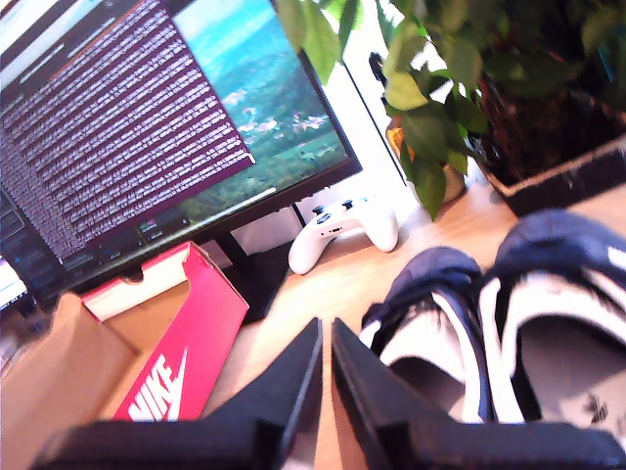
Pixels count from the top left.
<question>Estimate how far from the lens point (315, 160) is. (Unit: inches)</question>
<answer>18.4 inches</answer>
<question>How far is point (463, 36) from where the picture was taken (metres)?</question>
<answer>0.359 metres</answer>
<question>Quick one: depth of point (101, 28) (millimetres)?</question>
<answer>461 millimetres</answer>
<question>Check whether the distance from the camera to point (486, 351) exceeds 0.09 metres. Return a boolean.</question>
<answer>True</answer>
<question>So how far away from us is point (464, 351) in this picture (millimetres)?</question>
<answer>229 millimetres</answer>
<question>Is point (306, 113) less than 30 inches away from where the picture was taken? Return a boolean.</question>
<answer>True</answer>
